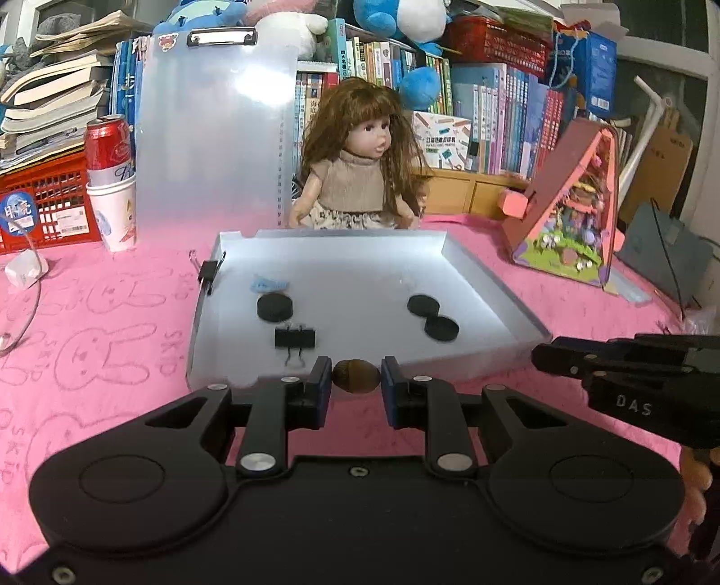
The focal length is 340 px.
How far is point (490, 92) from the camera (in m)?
0.517
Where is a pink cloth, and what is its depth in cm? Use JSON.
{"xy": [90, 324], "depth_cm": 25.5}
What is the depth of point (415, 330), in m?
0.317
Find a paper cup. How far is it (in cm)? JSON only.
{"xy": [115, 212], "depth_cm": 35.4}
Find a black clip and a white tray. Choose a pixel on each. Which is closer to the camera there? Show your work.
Black clip: at (295, 338), depth ≈ 26.8 cm
White tray: at (491, 288), depth ≈ 36.5 cm
Compare the depths: 26.8 < 36.5
Answer: black clip
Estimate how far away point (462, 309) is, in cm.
35.6
